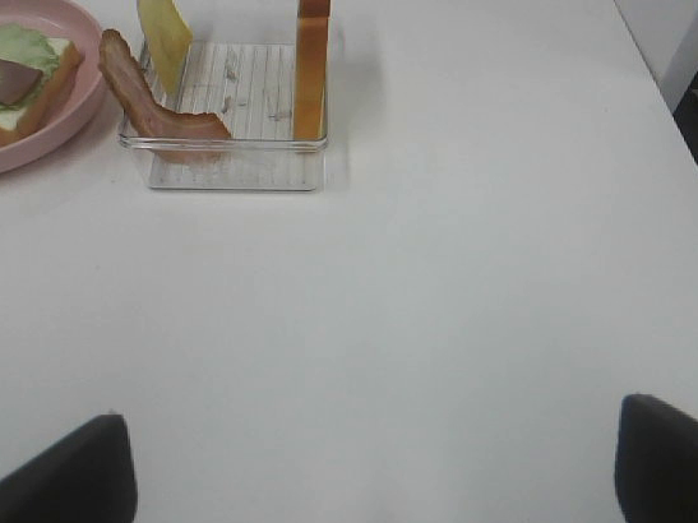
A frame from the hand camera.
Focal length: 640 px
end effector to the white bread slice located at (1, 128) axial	0.35 meters
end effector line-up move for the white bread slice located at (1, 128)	0.24 meters to the left / 0.01 meters up
